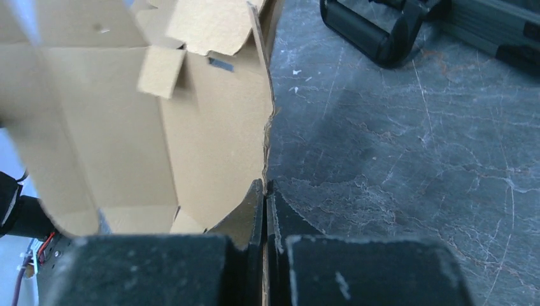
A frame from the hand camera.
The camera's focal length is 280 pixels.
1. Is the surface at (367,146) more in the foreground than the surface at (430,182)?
Nope.
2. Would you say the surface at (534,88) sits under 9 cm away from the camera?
Nope.
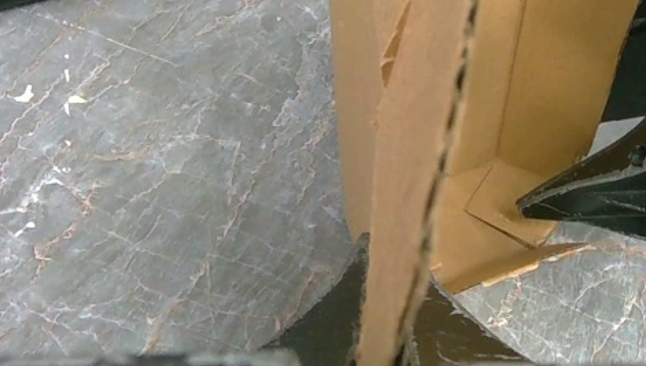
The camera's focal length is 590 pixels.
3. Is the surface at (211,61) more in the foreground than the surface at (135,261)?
Nope.
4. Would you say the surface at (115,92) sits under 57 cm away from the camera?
Yep.
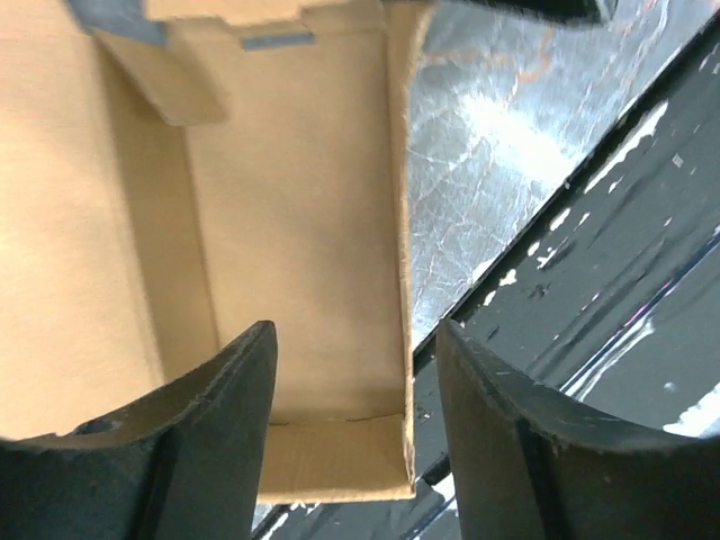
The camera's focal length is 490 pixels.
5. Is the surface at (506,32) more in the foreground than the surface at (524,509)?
Nope.
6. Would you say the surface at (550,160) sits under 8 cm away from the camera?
Nope.
